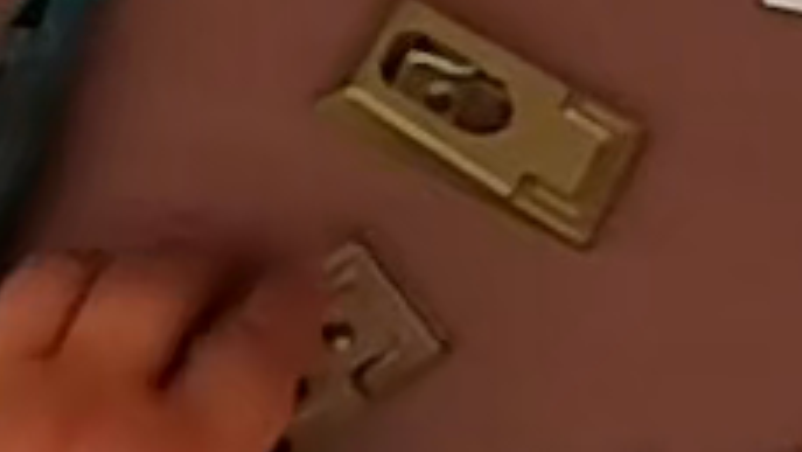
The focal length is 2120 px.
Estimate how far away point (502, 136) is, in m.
0.553
